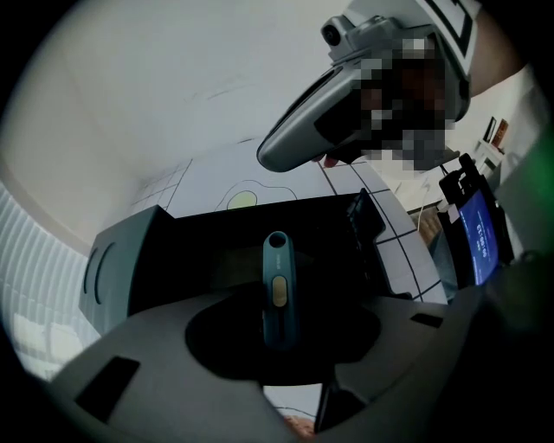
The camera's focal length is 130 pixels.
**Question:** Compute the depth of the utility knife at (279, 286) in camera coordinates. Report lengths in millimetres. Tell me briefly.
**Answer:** The depth of the utility knife at (279, 286) is 95 mm.

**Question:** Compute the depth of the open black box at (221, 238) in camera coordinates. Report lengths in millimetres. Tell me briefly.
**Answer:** The depth of the open black box at (221, 238) is 132 mm.

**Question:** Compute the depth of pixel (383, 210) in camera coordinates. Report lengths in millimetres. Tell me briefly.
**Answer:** The depth of pixel (383, 210) is 137 mm.

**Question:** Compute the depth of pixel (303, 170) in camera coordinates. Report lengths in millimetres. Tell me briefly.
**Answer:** The depth of pixel (303, 170) is 195 mm.

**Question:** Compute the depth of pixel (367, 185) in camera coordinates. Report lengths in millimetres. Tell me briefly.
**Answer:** The depth of pixel (367, 185) is 160 mm.

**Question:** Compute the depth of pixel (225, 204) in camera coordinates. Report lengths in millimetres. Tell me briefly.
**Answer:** The depth of pixel (225, 204) is 184 mm.

